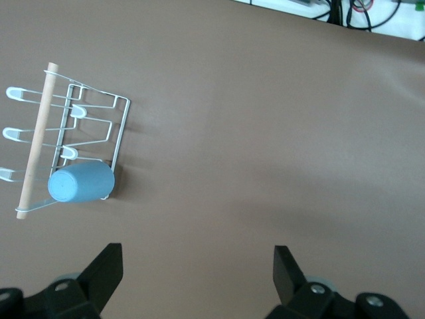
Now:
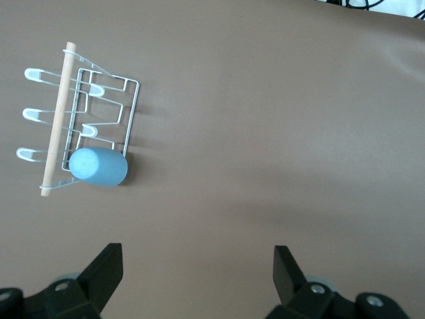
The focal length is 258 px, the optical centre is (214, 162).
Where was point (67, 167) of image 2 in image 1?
hidden
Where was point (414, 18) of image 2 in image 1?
[420, 42]
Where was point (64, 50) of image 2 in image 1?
[46, 71]
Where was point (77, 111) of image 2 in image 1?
[66, 127]
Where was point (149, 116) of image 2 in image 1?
[139, 134]
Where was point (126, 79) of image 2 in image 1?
[116, 96]
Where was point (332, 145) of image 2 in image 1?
[328, 171]
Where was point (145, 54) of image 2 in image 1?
[137, 70]
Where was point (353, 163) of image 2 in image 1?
[351, 190]
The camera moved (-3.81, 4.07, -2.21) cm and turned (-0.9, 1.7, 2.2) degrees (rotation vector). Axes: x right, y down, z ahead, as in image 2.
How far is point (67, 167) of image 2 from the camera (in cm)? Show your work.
Same point in image 1: hidden, so can't triangulate
Depth ≈ 58.3 cm
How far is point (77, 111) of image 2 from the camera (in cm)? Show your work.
Same point in image 1: (66, 127)
Lens distortion: small
Without the rotation = (66, 127) rotated by (0.9, -1.7, -2.2) degrees = (54, 128)
Shift in x = 54 − 77 = -23 px
Pixels from centre = 54 − 214 = -160 px
Depth = (focal length × move right − pixels from centre × move ahead) / shift = (258 × (-3.81) − (-160) × (-2.21)) / (-23) = (-982.98 − 353.6) / (-23) = -1336.58 / (-23) = 58.1 cm
